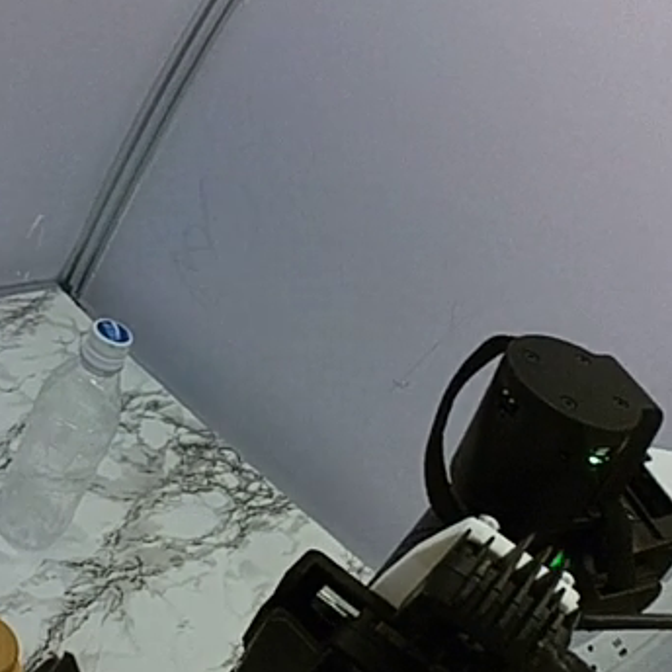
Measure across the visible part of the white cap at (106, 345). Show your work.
True size ~ 3.3 cm
Edges: (96, 367), (117, 323)
Size in pixels = sqrt((117 - 96)**2 + (367 - 323)**2) = 49 px
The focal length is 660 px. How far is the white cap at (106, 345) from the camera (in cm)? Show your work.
Distance from the camera = focal length * true size / size in pixels = 660 * 3.3 / 49 = 44.4 cm
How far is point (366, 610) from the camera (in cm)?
19.9
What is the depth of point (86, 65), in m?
0.659
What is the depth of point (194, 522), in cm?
64.0
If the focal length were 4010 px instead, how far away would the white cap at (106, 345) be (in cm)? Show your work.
Distance from the camera = focal length * true size / size in pixels = 4010 * 3.3 / 49 = 270.1 cm
